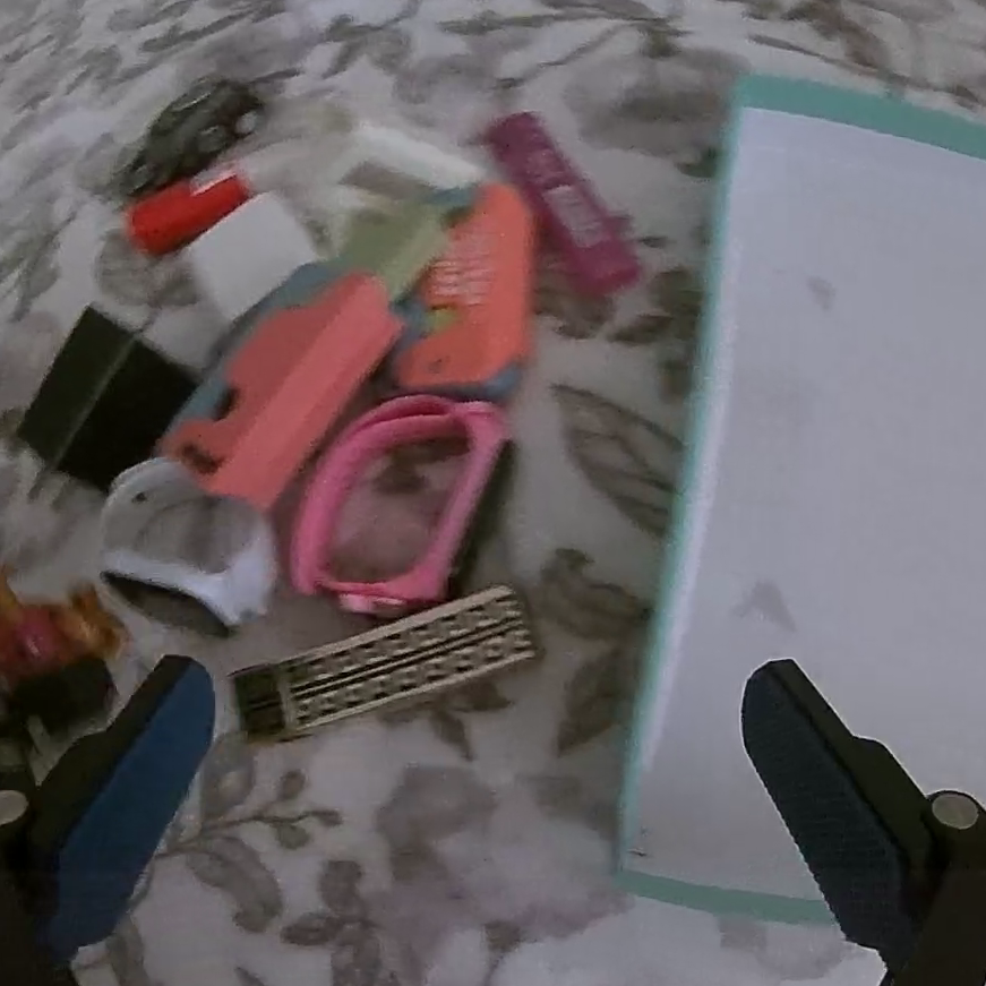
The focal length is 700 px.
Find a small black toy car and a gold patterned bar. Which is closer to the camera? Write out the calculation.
Small black toy car: pixel (200, 121), depth ≈ 25.1 cm
Gold patterned bar: pixel (393, 665), depth ≈ 16.6 cm
Compare the depths: 16.6 < 25.1
Closer to the camera: gold patterned bar
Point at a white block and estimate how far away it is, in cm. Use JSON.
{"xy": [246, 257], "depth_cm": 20.6}
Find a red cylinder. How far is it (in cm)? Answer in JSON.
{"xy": [183, 212], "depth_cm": 23.6}
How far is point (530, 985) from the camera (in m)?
0.139
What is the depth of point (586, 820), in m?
0.154
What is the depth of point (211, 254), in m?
0.210
